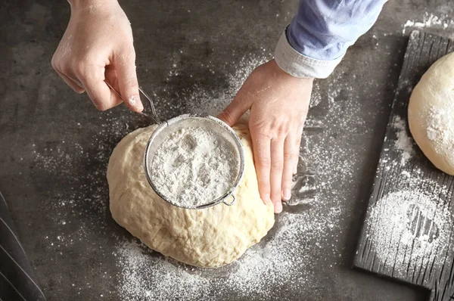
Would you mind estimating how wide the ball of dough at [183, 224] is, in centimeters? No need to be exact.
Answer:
19 centimeters
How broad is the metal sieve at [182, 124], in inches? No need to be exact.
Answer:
Roughly 4 inches.
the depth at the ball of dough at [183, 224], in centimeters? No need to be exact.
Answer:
Looks like 83 centimeters.
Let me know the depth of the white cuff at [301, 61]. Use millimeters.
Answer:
Its depth is about 810 millimeters.
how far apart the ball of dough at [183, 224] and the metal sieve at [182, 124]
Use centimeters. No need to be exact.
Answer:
Roughly 12 centimeters in a straight line.
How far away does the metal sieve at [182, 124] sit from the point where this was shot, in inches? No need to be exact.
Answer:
Somewhere near 32 inches.
